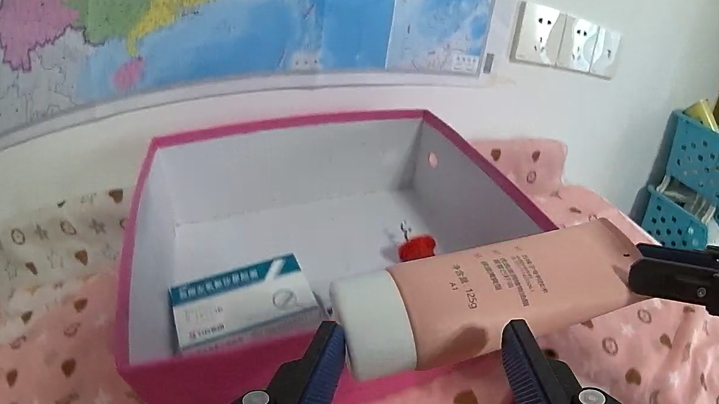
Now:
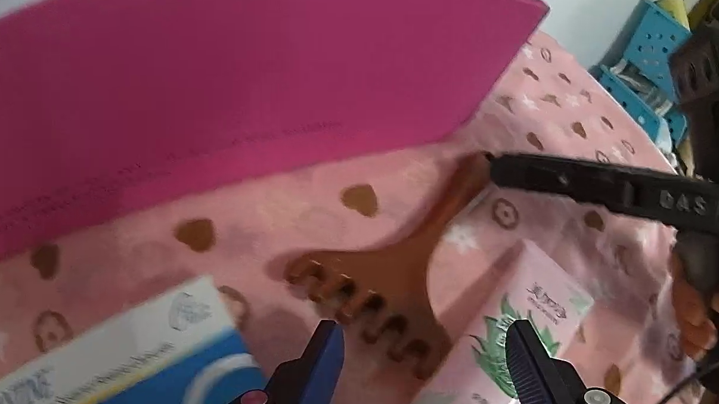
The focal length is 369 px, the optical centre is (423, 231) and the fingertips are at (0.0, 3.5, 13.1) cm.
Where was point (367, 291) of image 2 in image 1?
out of view
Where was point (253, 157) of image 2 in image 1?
[392, 379]
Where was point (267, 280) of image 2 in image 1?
out of view
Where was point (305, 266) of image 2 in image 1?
out of view
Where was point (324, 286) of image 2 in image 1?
out of view
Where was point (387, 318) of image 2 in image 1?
out of view
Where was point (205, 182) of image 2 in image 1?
[365, 400]
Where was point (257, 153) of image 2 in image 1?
[394, 376]
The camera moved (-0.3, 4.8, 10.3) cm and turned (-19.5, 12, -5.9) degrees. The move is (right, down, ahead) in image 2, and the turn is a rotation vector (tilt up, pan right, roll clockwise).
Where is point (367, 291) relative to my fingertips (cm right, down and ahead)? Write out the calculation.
Same point in image 1: out of view, so can't triangulate
Estimated depth ≈ 13.9 cm
Right of the camera = (x − centre x) × depth ÷ focal length = (367 − 423) × 13.9 ÷ 369 = -2.1 cm
Down from the camera = (y − centre y) × depth ÷ focal length = (291 − 231) × 13.9 ÷ 369 = 2.3 cm
From the fingertips = (right, down, depth) − fingertips = (-2.1, 2.3, 13.9) − (0.0, 3.5, 13.1) = (-2.1, -1.2, 0.8) cm
Between the fingers? maybe
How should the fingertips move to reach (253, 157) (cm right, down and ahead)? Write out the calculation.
Same point in image 1: (392, 379)
Lens distortion: too large to triangulate
Estimated depth ≈ 14.4 cm
Right of the camera ≈ -7.3 cm
Down from the camera ≈ -3.2 cm
From the fingertips = (right, down, depth) − fingertips = (-7.3, -3.2, 14.4) − (0.0, 3.5, 13.1) = (-7.3, -6.7, 1.3) cm
Between the fingers? no
